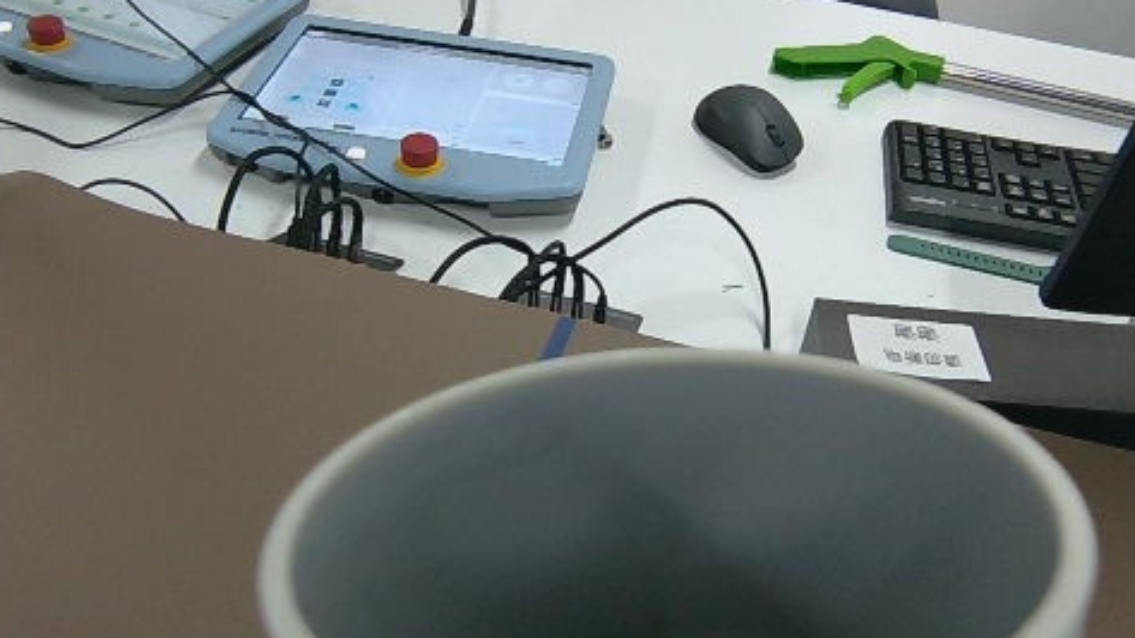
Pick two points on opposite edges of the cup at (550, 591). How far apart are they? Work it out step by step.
Physical span ≈ 8.6 cm
Endpoints: (260, 591), (1090, 591)
Span in pixels = 1090 - 260 = 830 px
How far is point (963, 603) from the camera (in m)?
0.141
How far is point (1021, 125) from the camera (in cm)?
103.7
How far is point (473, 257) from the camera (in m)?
0.807
